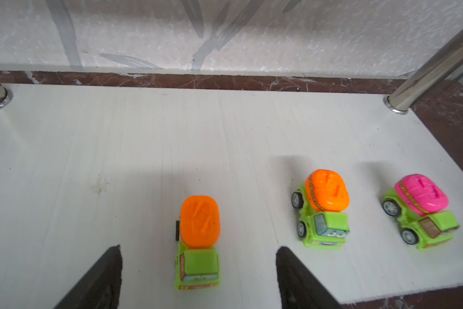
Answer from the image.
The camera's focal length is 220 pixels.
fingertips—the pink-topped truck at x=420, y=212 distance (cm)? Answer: 19.3
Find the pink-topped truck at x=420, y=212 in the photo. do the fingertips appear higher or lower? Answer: lower
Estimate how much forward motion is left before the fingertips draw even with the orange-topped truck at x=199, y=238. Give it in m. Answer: 0.029
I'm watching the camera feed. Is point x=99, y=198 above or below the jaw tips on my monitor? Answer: above
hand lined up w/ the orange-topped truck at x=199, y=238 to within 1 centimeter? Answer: no
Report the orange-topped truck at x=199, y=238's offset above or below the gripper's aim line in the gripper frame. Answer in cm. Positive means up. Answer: -2.0
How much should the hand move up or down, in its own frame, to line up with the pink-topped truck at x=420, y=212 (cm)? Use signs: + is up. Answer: -4.0
